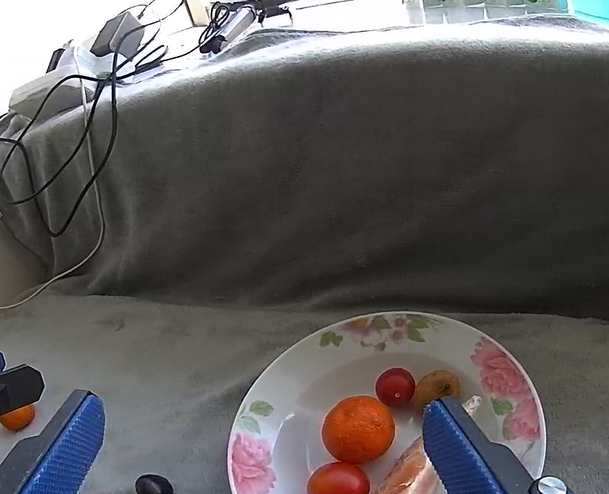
* **the spot at pixel (500, 363) depth value (millimeters):** 228
* **estimated depth of the spot at pixel (275, 315) (millimeters):** 345
* **the spot at pixel (506, 99) depth (from camera) (millimeters):** 226
* **camera proximity the spot at pixel (540, 3) vs the spot at pixel (188, 121):** spot at pixel (188, 121)
